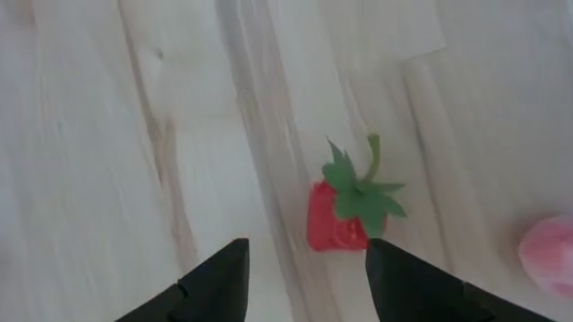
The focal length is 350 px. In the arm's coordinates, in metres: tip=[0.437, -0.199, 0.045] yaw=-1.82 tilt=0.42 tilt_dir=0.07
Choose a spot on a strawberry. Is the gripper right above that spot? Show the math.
Strawberry: at (344, 218)
Spot straight below the gripper: (316, 245)
Error right in the image ≈ 0.012 m
Error up in the image ≈ 0.011 m
Image right, in the arm's axes = (cos(yaw), sin(yaw)) = (cos(-1.82), sin(-1.82)) = (-0.247, -0.969)
Image up, in the arm's axes = (-sin(yaw), cos(yaw)) = (0.969, -0.247)
Move = error right * image right + error up * image up = 0.012 * (-0.247, -0.969) + 0.011 * (0.969, -0.247) = (0.008, -0.014) m
Target = tip + move = (0.437, -0.199) + (0.008, -0.014) = (0.445, -0.213) m
Length of the move = sqrt(0.008^2 + (-0.014)^2) = 0.016 m
Lined up (within 0.02 m)? 0.016 < 0.02, so yes
